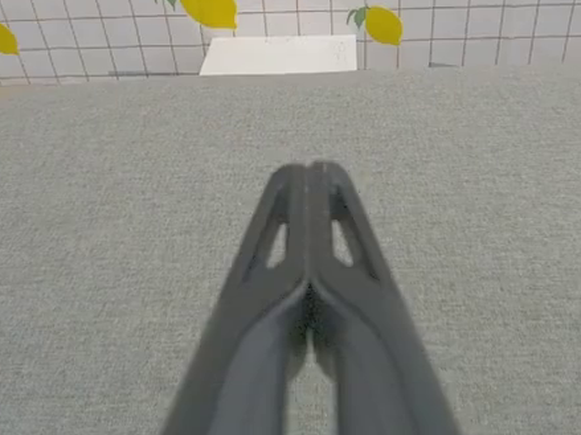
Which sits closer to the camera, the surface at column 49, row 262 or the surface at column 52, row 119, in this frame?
surface at column 49, row 262
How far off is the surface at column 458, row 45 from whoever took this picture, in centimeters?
95
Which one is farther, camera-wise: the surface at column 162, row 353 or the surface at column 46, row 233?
surface at column 46, row 233
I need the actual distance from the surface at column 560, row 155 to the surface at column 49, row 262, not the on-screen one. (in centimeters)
28
